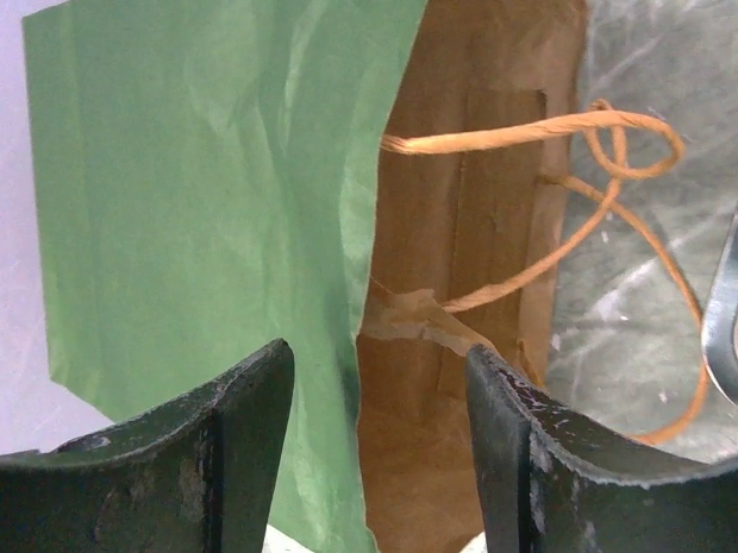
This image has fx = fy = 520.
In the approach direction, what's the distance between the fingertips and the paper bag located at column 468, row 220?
around 10.5 cm

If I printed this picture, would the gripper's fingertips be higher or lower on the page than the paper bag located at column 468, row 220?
lower

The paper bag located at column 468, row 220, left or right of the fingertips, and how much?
right by 3.9 cm

